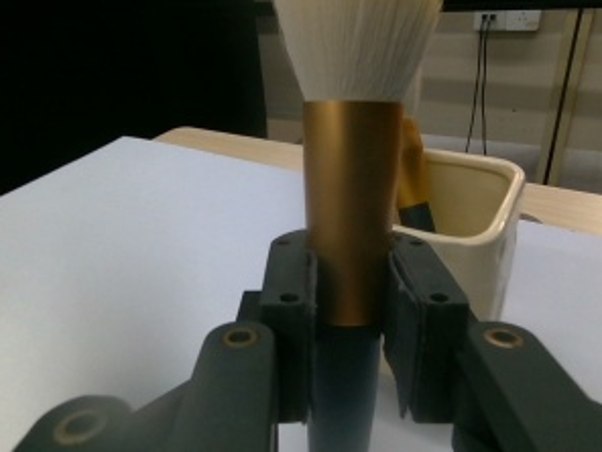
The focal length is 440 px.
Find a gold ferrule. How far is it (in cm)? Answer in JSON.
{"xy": [352, 135], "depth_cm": 7.9}
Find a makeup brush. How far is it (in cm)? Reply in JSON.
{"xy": [354, 37], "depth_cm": 7.5}
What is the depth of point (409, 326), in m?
0.078
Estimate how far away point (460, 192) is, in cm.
24.5
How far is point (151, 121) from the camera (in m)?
1.238
